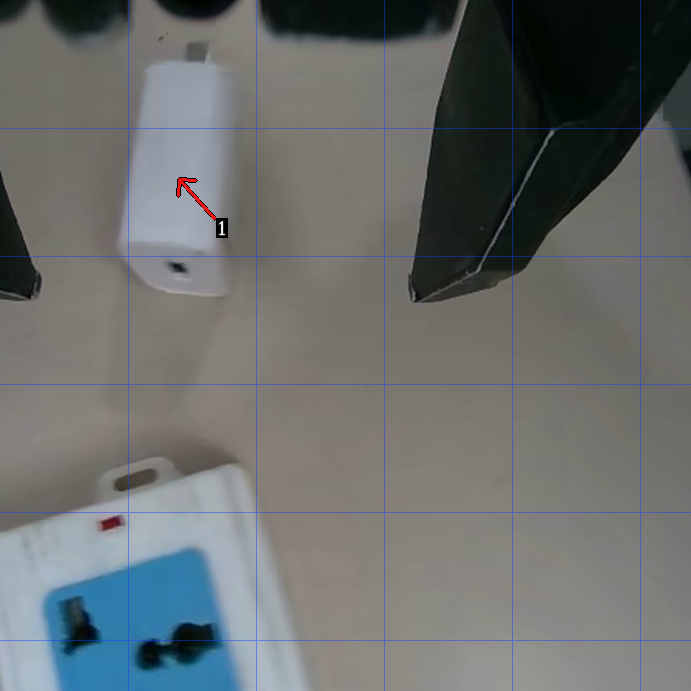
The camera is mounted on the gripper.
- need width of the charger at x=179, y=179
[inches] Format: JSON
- {"answer_in": 0.9}
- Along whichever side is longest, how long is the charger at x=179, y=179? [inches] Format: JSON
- {"answer_in": 2.3}
